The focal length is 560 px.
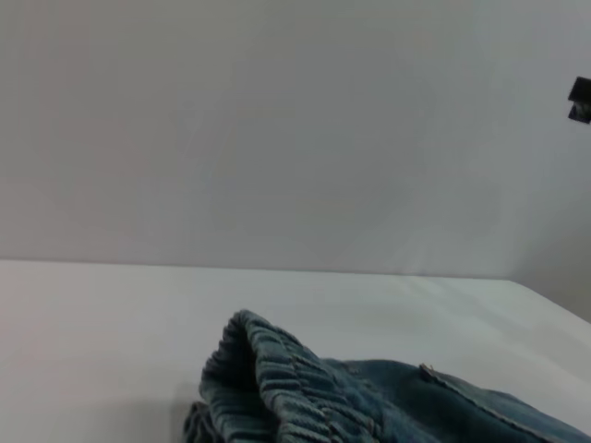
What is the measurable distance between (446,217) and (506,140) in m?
0.098

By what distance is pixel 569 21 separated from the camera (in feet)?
1.789

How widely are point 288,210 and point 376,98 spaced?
0.115 metres

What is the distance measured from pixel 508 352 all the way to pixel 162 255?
30.1cm

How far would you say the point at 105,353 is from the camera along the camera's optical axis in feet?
0.946

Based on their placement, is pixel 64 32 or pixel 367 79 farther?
pixel 367 79

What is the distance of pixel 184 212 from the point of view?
40.5 cm

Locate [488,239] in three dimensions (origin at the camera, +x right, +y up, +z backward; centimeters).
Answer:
(22.9, -1.8, -65.2)

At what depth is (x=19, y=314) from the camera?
0.296 meters

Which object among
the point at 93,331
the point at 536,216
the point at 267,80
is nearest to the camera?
the point at 93,331

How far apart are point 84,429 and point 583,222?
2.378 feet

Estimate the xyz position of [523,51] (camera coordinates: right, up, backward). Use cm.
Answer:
(21.6, 16.0, -52.6)

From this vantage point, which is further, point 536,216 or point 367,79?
point 536,216

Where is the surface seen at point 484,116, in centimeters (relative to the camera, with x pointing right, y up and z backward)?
(18.6, 10.3, -54.1)

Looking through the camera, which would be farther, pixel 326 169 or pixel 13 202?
pixel 326 169

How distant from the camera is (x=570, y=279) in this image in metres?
0.827

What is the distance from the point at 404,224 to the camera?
55.3 cm

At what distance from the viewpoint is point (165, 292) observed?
373mm

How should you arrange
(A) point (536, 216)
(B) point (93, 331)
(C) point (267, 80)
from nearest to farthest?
(B) point (93, 331) → (C) point (267, 80) → (A) point (536, 216)

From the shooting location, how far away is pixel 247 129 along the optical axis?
0.402m

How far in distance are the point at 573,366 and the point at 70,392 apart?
1.422ft

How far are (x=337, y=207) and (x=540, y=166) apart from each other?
28.8 centimetres

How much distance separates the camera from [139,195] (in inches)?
14.89
